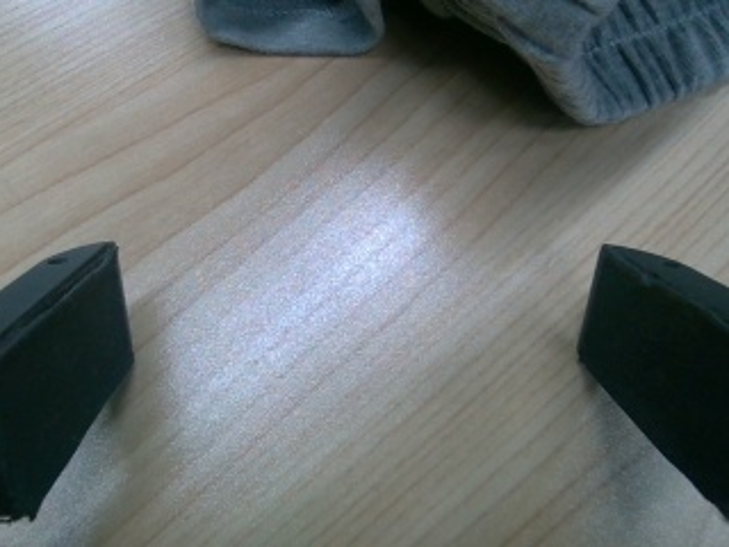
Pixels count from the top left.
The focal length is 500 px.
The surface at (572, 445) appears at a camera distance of 9.6 cm.
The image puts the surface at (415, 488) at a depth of 9.1 cm.
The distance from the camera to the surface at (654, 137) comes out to 12.7 cm.
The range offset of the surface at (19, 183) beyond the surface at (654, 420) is 2.9 cm.
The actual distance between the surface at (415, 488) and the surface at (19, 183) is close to 10.8 cm.
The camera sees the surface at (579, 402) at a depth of 10.0 cm.
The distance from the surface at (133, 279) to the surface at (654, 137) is 12.8 cm.
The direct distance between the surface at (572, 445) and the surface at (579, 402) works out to 0.9 cm.
